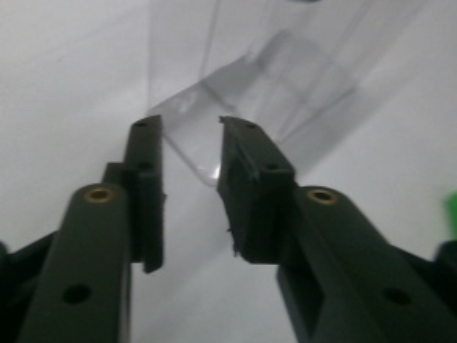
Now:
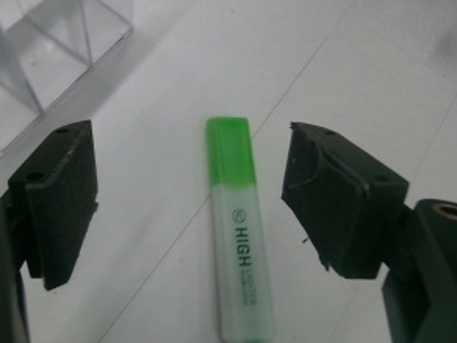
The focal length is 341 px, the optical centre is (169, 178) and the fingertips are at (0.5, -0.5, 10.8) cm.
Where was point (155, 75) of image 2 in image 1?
[384, 134]
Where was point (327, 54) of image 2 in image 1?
out of view
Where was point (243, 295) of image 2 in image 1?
out of view
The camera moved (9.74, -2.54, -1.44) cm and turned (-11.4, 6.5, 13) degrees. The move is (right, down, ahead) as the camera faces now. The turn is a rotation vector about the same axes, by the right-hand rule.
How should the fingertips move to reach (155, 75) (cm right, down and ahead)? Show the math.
In image 1: (384, 134)
Lens distortion: small
With the camera's turn undone = (384, 134) rotated by (11.4, -6.5, -13) degrees = (322, 24)
Disparity in x = 322 - 155 = 167 px
Pixels from centre = 322 - 169 = 153 px
Depth = (focal length * move right - pixels from centre * move ahead) / disparity = (341 * 9.74 - 153 * (-1.44)) / 167 = (3321.34 - (-220.32)) / 167 = 3541.66 / 167 = 21.2 cm
Right of the camera = (x - centre x) * depth / focal length = (155 - 169) * 21.2 / 341 = -0.9 cm
Down from the camera = (y - centre y) * depth / focal length = (75 - 178) * 21.2 / 341 = -6.4 cm
Offset = (right, down, depth) - fingertips = (-0.9, -6.4, 21.2) - (0.5, -0.5, 10.8) = (-1.4, -5.9, 10.4) cm
Between the fingers? no
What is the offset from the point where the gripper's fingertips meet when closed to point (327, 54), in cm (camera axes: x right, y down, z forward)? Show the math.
In image 1: out of view, so can't triangulate
Depth: about 22.9 cm
Right of the camera: about 10.8 cm
Down from the camera: about -8.5 cm
Offset = (right, down, depth) - fingertips = (10.8, -8.5, 22.9) - (0.5, -0.5, 10.8) = (10.3, -8.0, 12.1) cm
Between the fingers? no
